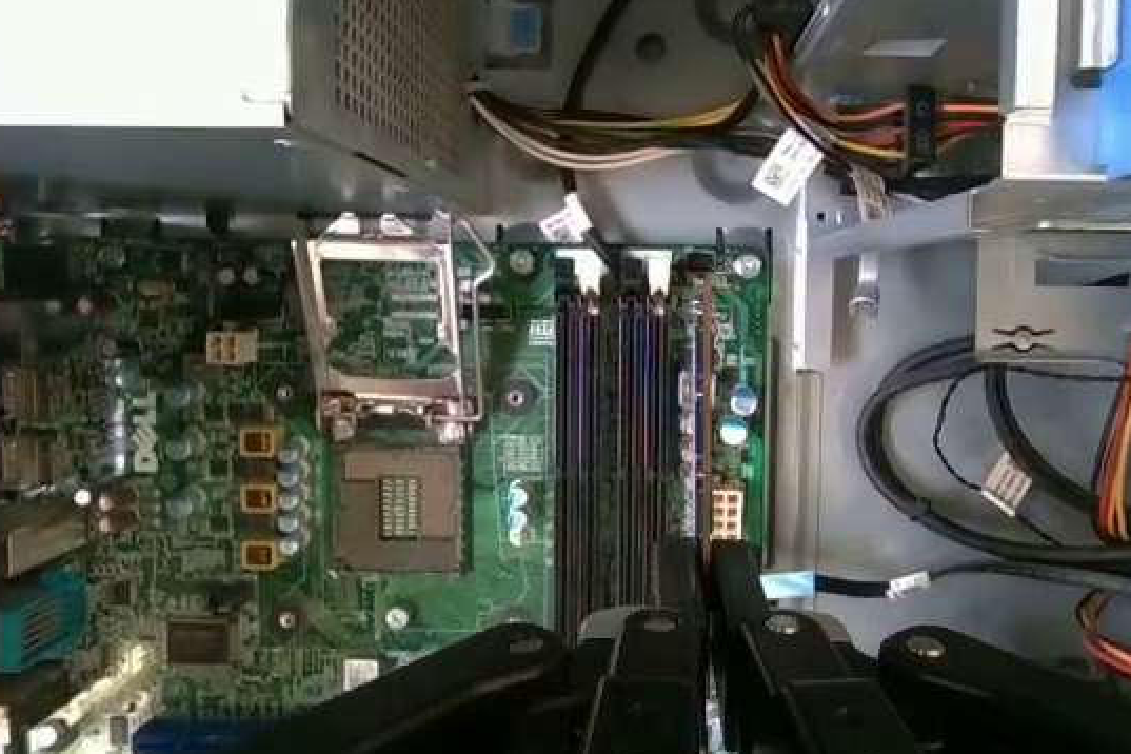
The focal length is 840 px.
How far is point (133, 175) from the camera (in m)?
0.18
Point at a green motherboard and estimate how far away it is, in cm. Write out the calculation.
Pixel: (272, 559)
Edge pixels: (53, 534), (763, 534)
Size in the image = 763 − 53 = 710 px
True size ≈ 22.8 cm
Depth = focal length × true size / size in the image = 840 × 22.8 / 710 = 27.0 cm
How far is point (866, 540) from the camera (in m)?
0.29
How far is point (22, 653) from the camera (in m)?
0.25
